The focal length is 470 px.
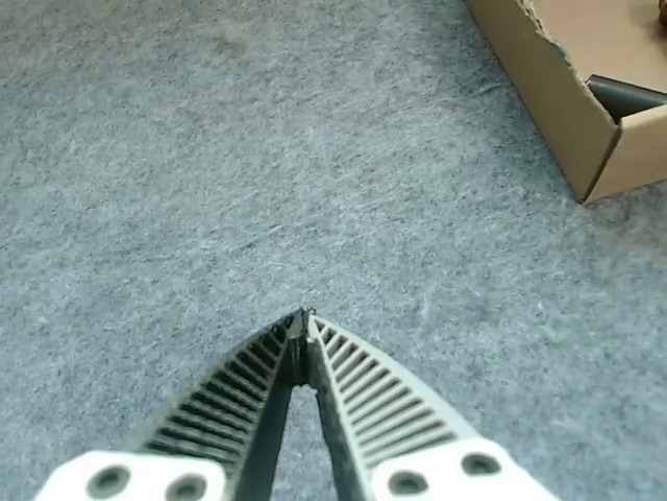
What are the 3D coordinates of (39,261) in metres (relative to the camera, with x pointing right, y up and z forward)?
(-0.160, -0.006, 0.257)

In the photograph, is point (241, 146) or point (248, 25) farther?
point (248, 25)

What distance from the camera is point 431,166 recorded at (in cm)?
22.5

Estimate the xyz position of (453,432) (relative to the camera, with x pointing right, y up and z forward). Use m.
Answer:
(0.022, -0.033, 0.086)

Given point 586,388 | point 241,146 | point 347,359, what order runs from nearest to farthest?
point 347,359 → point 586,388 → point 241,146

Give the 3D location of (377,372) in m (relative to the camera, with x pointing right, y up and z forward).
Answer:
(0.010, -0.027, 0.103)

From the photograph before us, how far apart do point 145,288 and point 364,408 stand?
0.561 feet

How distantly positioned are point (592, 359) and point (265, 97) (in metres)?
0.208

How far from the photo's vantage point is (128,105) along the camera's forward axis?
0.292 m

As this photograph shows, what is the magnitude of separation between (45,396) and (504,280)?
215mm

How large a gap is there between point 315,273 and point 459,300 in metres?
0.064

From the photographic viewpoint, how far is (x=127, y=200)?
260 mm

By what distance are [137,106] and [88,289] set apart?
11.9 centimetres

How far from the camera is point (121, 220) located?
255 millimetres

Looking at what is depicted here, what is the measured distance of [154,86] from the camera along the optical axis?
0.295 meters

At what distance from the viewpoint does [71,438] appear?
20.9 cm

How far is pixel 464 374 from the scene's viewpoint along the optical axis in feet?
0.597

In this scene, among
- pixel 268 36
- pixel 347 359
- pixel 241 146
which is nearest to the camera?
pixel 347 359

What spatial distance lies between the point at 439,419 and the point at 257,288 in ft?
0.461

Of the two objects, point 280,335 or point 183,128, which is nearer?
point 280,335

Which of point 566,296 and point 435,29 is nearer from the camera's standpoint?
point 566,296

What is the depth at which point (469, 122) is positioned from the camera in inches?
9.07

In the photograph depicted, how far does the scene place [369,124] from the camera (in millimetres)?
244
